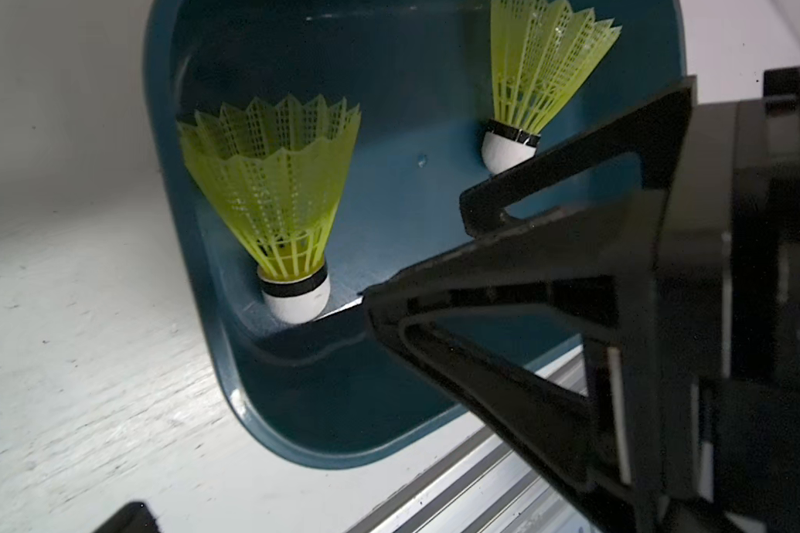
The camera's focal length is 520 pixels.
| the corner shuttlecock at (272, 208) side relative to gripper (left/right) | Left. |
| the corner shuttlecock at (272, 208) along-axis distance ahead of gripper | 9.4 centimetres. |
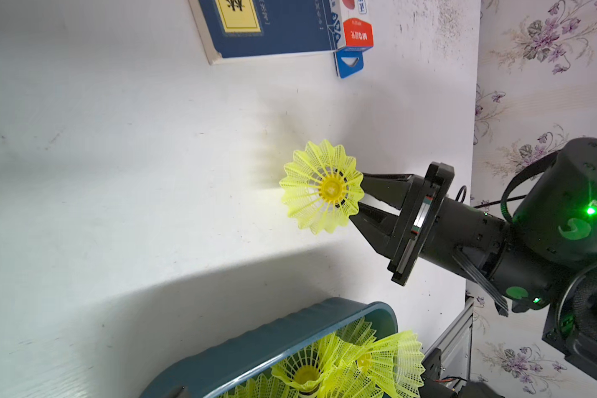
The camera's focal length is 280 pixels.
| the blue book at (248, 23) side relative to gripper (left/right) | Left. |
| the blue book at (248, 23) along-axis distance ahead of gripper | 17.3 centimetres. |
